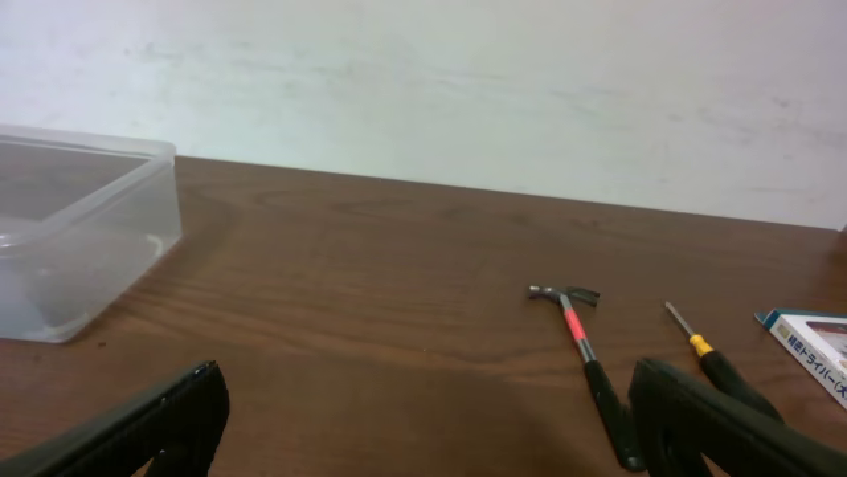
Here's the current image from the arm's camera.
In the wrist-mounted camera's frame, is an up or a down shift needed to point at the hammer?
Down.
Along the approach axis, how far is the hammer ahead of the jaws?
0.141 m.
From fingertips to the screwdriver, what's the distance?
0.333 m.
left/right distance from the fingertips to the container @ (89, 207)
Left by 0.232 m.
Left or right of the gripper: the hammer?
Right.
How far in front of the tool tip does the container sit along the gripper's axis, ignoring sideways offset?
0.205 m.
